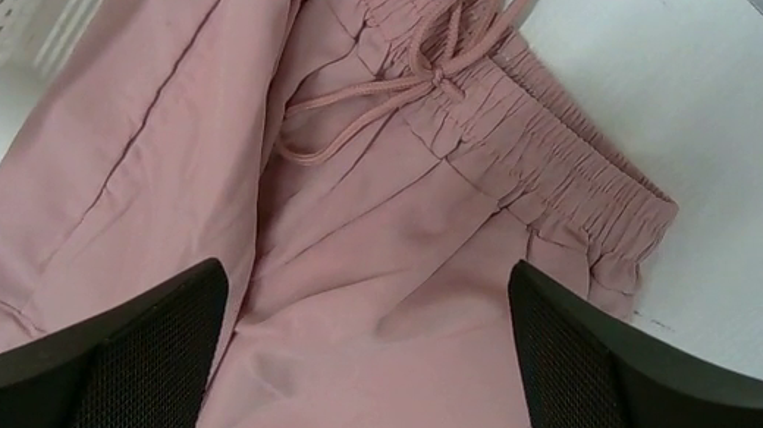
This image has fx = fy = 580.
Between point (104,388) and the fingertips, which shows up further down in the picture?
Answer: point (104,388)
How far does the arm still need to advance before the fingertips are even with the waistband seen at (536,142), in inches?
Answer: 4.3
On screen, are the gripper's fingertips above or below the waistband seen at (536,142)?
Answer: below
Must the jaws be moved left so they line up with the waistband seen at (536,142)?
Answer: no
